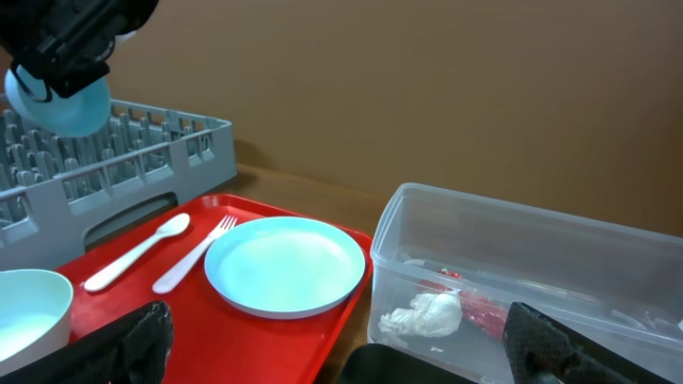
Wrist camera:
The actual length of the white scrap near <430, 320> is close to 7 centimeters.
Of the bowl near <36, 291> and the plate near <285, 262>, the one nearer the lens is the bowl.
